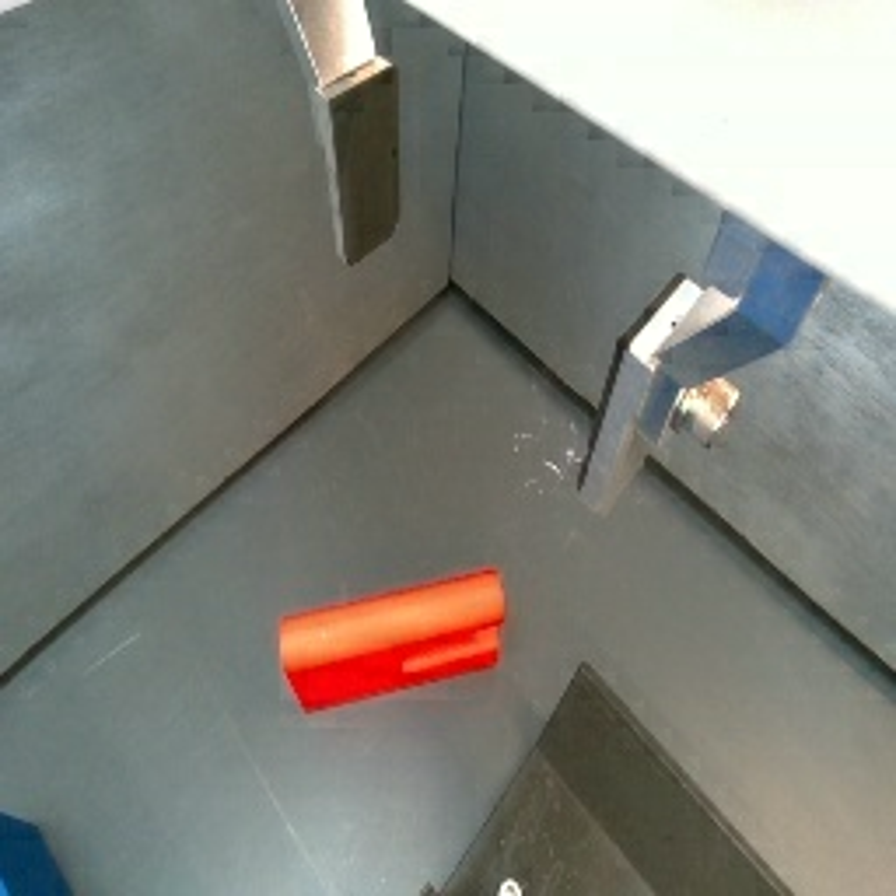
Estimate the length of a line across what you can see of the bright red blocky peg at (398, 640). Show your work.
True size ~ 9.9 cm
Opposite edges: (281, 668), (502, 616)
Size in pixels = sqrt((502 - 281)**2 + (668 - 616)**2) = 227 px
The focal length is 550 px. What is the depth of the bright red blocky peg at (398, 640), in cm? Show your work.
Distance = focal length * true size / size in pixels = 550 * 9.9 / 227 = 24.0 cm
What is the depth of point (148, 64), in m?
0.299
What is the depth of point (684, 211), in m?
0.326
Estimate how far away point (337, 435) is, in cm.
35.6
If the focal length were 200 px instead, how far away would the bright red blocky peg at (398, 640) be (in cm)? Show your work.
Distance = focal length * true size / size in pixels = 200 * 9.9 / 227 = 8.7 cm
